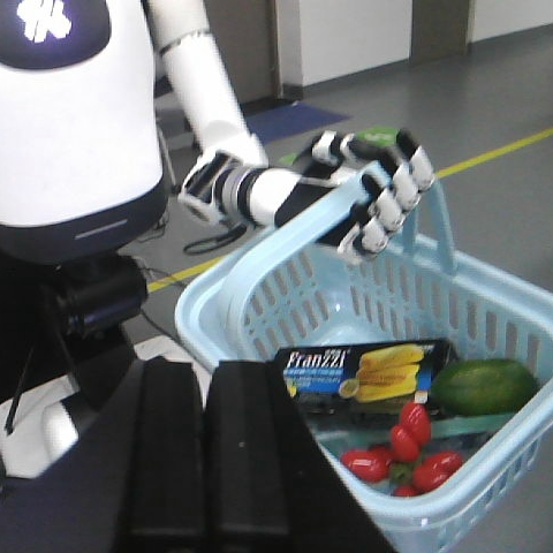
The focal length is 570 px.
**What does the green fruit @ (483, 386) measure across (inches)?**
1.8

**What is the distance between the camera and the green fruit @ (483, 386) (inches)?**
18.4

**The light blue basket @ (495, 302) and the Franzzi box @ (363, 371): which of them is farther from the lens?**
Franzzi box

